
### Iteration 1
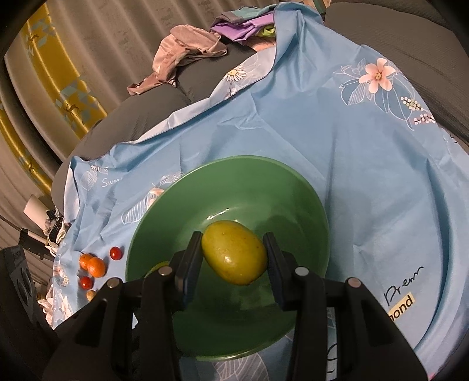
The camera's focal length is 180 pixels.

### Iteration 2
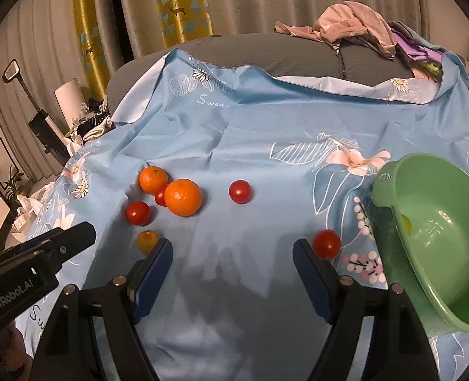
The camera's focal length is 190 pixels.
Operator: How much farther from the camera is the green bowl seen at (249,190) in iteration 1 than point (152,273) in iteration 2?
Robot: 13.8 centimetres
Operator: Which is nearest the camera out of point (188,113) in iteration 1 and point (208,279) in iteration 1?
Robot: point (208,279) in iteration 1
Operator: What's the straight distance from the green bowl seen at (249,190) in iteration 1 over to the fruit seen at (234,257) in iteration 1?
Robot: 13.2 centimetres
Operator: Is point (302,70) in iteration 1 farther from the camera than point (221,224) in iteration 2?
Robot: yep
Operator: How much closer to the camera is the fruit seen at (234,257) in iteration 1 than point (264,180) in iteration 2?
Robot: 15.4 centimetres
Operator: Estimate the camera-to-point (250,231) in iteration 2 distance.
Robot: 20.1 centimetres
